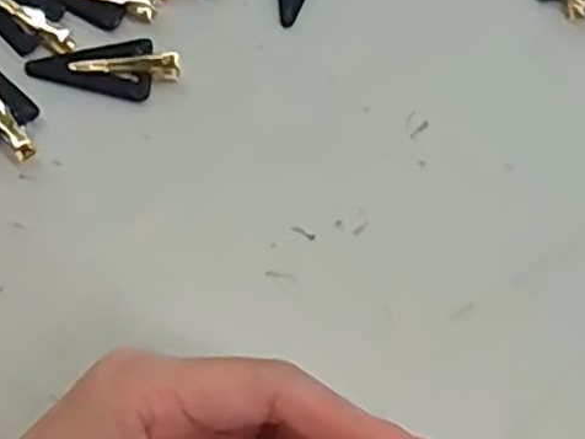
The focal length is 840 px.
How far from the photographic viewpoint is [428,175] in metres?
0.327

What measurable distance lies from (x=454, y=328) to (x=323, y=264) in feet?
0.165

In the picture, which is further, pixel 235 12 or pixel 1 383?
pixel 235 12

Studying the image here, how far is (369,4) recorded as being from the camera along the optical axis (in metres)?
0.351

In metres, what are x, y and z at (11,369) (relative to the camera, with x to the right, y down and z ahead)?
(-0.098, 0.052, 0.289)

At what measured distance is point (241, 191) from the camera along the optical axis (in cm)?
31.8

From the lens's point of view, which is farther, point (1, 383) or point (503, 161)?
point (503, 161)

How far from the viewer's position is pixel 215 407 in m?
0.223

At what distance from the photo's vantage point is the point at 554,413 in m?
0.291

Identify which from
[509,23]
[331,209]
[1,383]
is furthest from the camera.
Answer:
[509,23]

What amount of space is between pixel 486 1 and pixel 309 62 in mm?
80

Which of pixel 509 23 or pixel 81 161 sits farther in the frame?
pixel 509 23

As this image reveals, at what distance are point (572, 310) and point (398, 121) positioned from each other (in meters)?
0.094

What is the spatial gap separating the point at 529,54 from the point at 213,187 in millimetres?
141

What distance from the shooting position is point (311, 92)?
335 millimetres

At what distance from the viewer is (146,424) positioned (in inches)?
8.71

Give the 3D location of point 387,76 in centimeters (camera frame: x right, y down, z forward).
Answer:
(3.8, -5.7, 34.0)

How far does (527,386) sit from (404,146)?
9.8cm

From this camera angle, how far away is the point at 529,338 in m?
0.302

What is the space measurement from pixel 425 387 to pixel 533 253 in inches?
2.61

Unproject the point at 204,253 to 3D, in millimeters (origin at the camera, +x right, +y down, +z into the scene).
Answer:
(-32, 13, 308)

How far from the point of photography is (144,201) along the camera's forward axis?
31.6cm

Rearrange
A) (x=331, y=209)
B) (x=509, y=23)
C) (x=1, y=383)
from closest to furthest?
(x=1, y=383) → (x=331, y=209) → (x=509, y=23)
